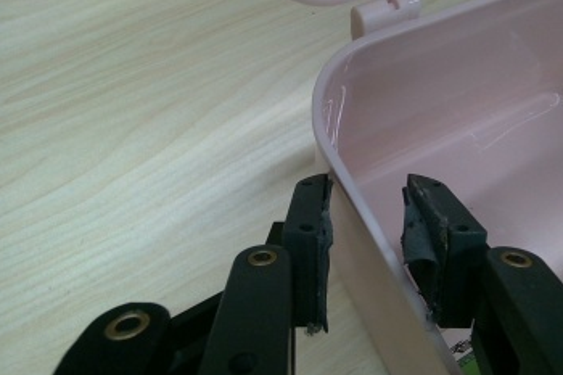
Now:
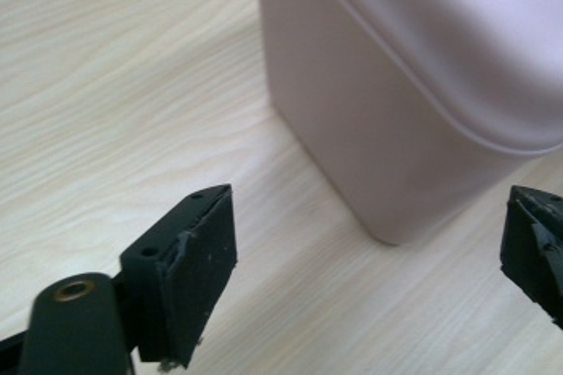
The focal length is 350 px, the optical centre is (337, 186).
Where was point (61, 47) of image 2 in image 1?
[93, 126]
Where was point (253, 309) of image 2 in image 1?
out of view
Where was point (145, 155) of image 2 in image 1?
[171, 279]
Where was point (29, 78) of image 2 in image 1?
[57, 165]
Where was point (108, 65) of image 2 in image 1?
[140, 154]
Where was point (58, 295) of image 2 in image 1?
on the gripper
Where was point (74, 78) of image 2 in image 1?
[103, 169]
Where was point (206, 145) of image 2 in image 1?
hidden
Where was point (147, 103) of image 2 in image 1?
[178, 210]
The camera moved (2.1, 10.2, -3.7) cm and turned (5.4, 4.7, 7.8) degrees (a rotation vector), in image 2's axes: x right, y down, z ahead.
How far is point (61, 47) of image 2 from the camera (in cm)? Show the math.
Match in image 1: (93, 126)
Lens distortion: small
With the camera's turn undone = (93, 126) rotated by (-5.4, -4.7, -7.8) degrees = (46, 194)
Parallax in y = 194 - 47 = 147 px
Pixels from centre = 194 - 186 = 8 px
Depth = (focal length × move down - pixels from centre × move ahead) / parallax = (350 × 10.2 - 8 × (-3.7)) / 147 = (3570 - (-29.6)) / 147 = 3599.6 / 147 = 24.5 cm
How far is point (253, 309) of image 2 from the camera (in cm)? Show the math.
Match in image 1: out of view, so can't triangulate
Depth by eye ≈ 18.8 cm
